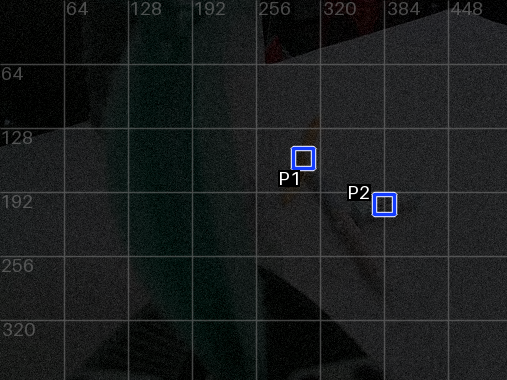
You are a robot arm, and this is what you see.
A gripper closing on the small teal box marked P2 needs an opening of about 2 centimeters.
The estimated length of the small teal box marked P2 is 6 centimeters.
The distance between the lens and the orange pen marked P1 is 36 centimeters.
